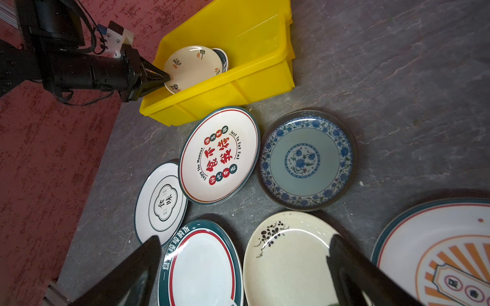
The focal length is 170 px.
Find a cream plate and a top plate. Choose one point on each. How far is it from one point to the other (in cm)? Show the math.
Cream plate: at (194, 64), depth ≈ 44.5 cm
Top plate: at (220, 151), depth ≈ 36.3 cm
Offset in the image plane ≈ 22.3 cm
Depth offset = 44.5 − 36.3 = 8.2 cm
Total distance = √(offset in the image plane² + depth offset²) = √(22.3² + 8.2²) = 23.8 cm
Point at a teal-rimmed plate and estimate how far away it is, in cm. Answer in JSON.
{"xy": [199, 278], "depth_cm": 29.4}
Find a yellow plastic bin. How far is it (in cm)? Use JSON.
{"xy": [242, 27], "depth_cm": 44.7}
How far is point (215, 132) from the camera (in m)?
0.392
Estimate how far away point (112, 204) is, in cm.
52.6
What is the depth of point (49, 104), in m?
0.609
